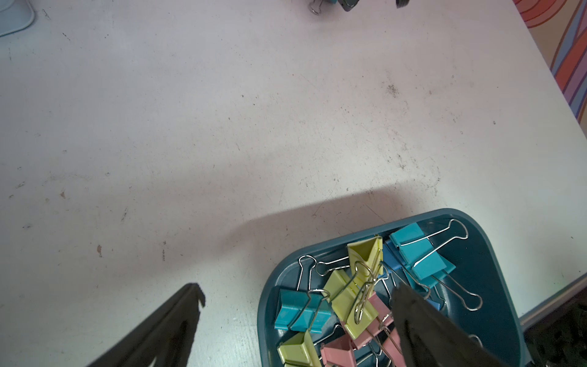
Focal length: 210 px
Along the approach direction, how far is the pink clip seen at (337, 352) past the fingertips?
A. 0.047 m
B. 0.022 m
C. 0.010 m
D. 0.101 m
A
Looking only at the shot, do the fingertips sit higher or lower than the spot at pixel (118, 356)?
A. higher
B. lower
A
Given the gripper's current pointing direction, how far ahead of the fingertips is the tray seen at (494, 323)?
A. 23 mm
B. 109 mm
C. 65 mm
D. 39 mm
C
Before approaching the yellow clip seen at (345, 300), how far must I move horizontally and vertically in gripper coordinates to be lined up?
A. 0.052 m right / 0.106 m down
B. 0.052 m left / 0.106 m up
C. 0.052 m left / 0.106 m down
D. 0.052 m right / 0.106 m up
A
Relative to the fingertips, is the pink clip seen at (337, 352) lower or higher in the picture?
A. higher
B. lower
B
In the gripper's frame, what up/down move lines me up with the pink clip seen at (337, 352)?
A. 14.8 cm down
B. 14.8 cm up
A
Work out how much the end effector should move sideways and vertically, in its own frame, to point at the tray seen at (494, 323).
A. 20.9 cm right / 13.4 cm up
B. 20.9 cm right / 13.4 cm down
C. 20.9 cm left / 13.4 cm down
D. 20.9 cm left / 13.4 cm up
B
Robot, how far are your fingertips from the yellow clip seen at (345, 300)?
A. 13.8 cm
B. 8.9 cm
A
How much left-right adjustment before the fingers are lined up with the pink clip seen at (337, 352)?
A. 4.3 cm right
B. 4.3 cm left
A
